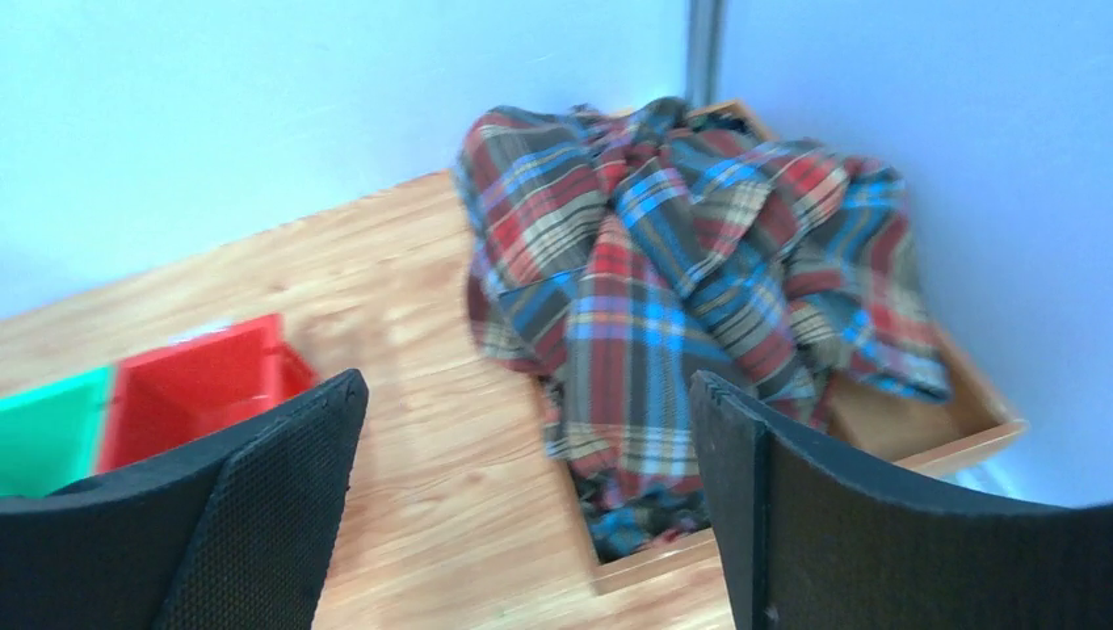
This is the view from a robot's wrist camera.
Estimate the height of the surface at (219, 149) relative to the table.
0.095 metres

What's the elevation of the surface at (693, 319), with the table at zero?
0.129 metres

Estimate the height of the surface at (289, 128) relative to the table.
0.095 metres

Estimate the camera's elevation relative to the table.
0.380 metres

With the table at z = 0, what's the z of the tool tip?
0.248 metres

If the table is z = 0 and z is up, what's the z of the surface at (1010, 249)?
0.103 metres

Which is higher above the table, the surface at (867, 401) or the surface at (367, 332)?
the surface at (867, 401)

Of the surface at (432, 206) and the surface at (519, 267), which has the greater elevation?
the surface at (519, 267)

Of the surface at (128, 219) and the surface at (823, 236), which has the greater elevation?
the surface at (823, 236)

